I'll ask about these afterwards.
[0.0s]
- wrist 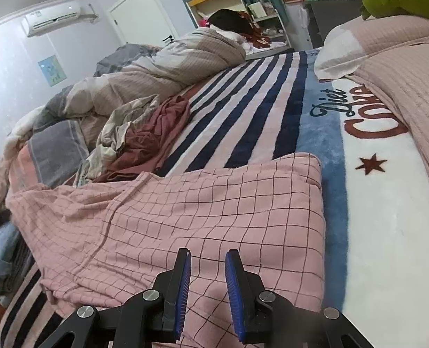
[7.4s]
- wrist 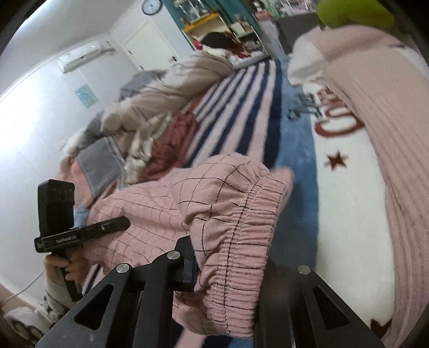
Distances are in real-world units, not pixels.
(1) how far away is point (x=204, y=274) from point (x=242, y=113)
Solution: I'd say 446 millimeters.
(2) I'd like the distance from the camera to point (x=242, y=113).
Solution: Estimated at 439 millimeters.
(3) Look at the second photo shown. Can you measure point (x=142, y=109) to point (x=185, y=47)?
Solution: Close to 2476 millimeters.
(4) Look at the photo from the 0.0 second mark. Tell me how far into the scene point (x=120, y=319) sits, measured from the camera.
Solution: Estimated at 56 millimeters.
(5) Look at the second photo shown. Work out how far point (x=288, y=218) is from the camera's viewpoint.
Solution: Its depth is about 187 millimeters.
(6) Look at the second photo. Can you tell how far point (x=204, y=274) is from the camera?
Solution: That's 78 millimeters.
